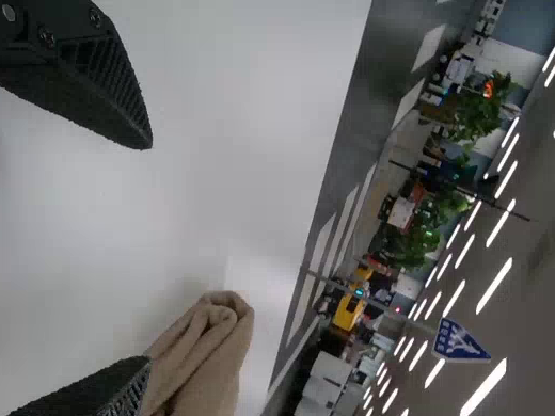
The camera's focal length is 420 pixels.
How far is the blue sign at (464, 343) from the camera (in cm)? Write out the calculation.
Real span ≈ 40.9 cm
Endpoints: (437, 336), (481, 348)
Span in pixels = √((481 − 437)² + (348 − 336)²) = 46 px
Depth = focal length × real span / span in pixels = 420 × 40.9 / 46 = 373.4 cm
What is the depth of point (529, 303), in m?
5.315
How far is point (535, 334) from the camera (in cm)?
475.5
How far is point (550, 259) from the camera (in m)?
5.337
